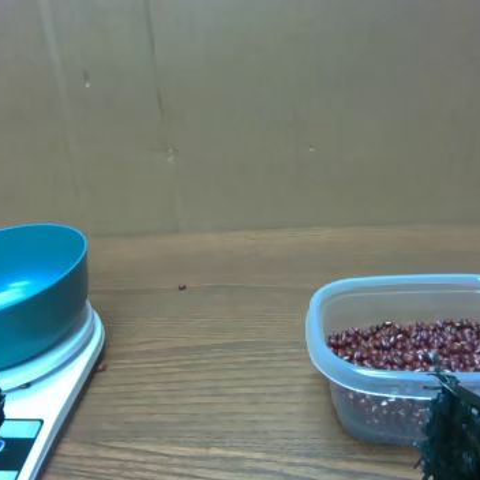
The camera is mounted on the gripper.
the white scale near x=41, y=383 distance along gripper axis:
0.198 m.
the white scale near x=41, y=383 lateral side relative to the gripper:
Left.
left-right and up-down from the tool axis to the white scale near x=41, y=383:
Left: 0.141 m; down: 0.174 m.
